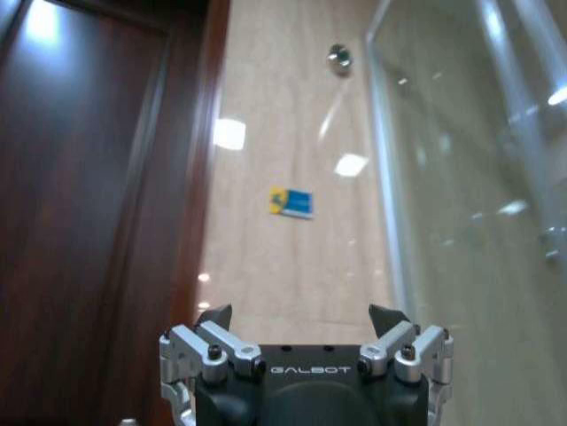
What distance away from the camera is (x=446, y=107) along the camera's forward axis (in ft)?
2.436

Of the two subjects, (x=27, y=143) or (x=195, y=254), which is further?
(x=27, y=143)

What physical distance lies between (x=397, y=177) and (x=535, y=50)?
39.4 cm

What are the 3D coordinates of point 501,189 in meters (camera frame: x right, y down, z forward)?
(0.421, -0.038, 0.568)

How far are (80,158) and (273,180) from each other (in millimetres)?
539

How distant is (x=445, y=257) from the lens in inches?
26.82

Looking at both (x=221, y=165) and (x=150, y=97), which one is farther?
(x=150, y=97)

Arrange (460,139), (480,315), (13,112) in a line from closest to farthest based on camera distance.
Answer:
(480,315) → (460,139) → (13,112)

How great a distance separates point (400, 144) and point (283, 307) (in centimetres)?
52.9

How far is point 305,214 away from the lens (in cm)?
78.8

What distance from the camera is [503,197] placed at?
1.844 ft

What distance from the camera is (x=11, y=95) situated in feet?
2.647

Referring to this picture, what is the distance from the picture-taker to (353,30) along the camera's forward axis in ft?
3.614

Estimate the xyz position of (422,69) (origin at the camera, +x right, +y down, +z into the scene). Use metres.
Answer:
(0.396, -0.325, 0.855)

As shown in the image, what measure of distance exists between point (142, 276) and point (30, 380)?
26.1 centimetres

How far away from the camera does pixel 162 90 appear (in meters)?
0.917

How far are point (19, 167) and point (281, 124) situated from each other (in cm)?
70.6

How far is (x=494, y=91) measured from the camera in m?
0.602

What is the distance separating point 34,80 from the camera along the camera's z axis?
83.8 centimetres

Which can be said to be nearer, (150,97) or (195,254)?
(195,254)

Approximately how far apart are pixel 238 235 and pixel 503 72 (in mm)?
627

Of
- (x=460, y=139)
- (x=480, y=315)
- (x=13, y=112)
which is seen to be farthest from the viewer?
(x=13, y=112)

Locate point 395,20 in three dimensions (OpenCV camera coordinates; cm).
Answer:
(36.0, -49.3, 97.1)
